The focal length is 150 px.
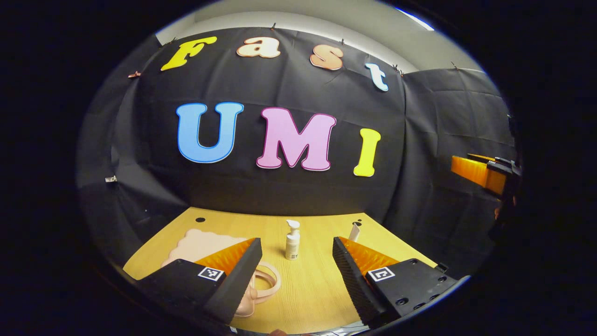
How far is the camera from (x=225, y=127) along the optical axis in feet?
1.93

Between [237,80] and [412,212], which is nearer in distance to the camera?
[237,80]

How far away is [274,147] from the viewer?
2.151 feet

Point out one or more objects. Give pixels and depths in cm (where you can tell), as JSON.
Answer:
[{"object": "white pump bottle", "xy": [292, 241], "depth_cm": 43.8}, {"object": "pink suitcase", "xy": [200, 245]}, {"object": "desk", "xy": [312, 289]}]

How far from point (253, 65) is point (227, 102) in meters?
0.27

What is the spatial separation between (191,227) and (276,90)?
81.9 cm

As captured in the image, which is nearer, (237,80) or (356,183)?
(237,80)

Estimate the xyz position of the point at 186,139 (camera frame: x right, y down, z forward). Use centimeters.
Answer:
(-54.0, -17.8, 55.1)

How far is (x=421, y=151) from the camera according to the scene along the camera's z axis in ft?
2.42

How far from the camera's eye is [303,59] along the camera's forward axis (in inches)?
23.26

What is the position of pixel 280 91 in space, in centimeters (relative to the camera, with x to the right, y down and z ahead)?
(-8.8, -42.9, 60.6)

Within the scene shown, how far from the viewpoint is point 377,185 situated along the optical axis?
0.84 metres

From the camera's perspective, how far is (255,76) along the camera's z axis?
1.858 ft

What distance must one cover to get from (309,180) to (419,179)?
2.458 ft

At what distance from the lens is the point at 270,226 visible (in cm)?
66.3

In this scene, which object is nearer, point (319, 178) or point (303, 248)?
point (303, 248)

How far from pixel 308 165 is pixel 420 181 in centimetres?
76.6

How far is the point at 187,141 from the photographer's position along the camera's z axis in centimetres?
55.6
